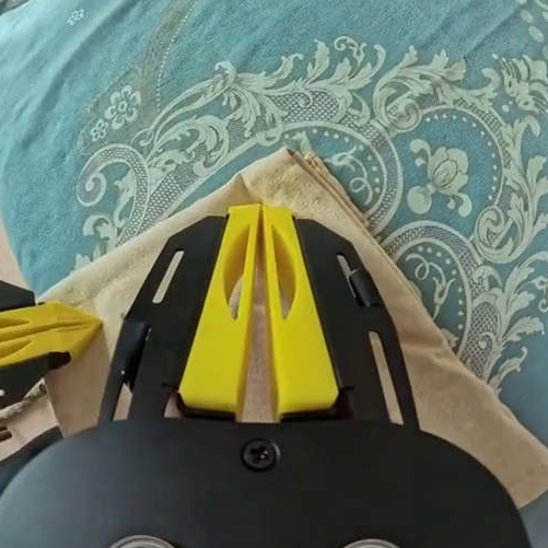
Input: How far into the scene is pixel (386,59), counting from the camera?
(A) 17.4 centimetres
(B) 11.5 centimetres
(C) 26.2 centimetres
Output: A
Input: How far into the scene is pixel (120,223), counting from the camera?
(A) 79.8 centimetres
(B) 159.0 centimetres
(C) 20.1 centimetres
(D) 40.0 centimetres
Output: C
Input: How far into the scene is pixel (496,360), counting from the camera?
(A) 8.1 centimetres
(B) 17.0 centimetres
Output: B
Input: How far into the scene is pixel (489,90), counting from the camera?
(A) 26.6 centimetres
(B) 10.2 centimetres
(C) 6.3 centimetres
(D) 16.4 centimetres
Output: D
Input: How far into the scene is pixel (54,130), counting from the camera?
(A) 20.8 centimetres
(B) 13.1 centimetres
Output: A
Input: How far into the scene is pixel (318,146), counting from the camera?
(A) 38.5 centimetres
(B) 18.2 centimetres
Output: B
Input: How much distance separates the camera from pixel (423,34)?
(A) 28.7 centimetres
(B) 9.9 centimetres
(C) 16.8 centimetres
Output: C
